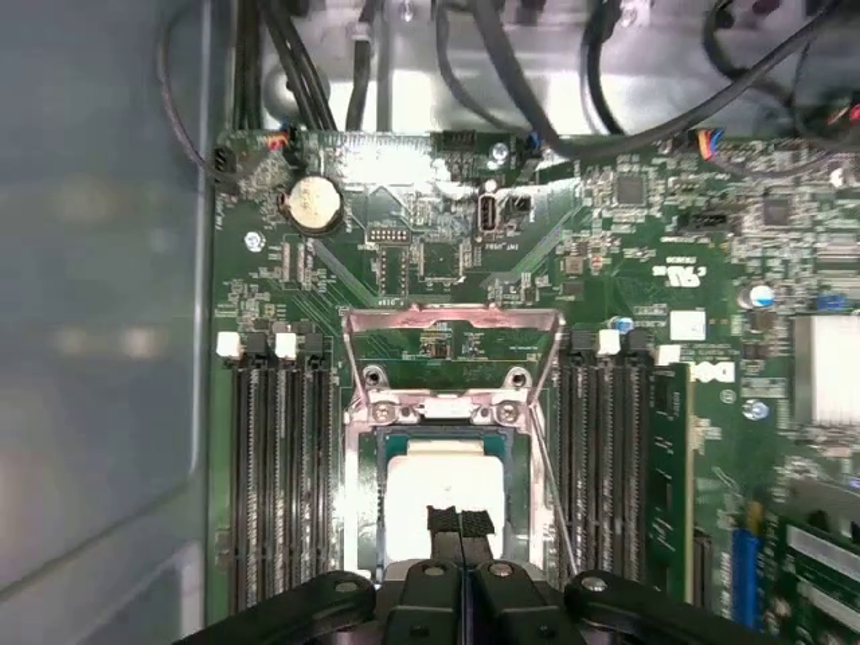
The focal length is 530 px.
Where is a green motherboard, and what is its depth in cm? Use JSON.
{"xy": [497, 298], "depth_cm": 20.9}
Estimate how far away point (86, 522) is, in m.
0.136
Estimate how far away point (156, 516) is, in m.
0.172
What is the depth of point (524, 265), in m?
0.209
